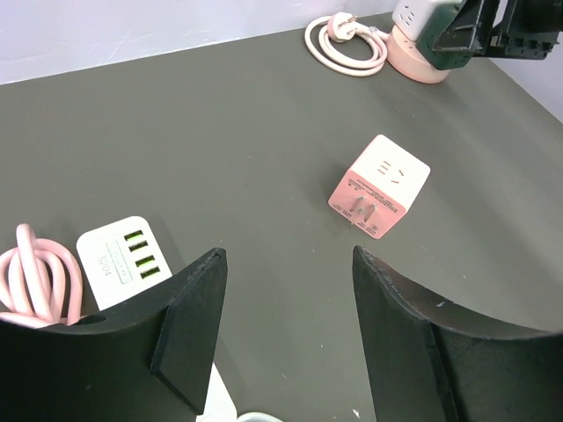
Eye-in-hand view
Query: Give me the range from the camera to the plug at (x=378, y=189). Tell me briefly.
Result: From the viewpoint of this photo, the plug at (x=378, y=189) is 11.2 inches away.
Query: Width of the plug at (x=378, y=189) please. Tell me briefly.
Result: The width across the plug at (x=378, y=189) works out to 2.3 inches.
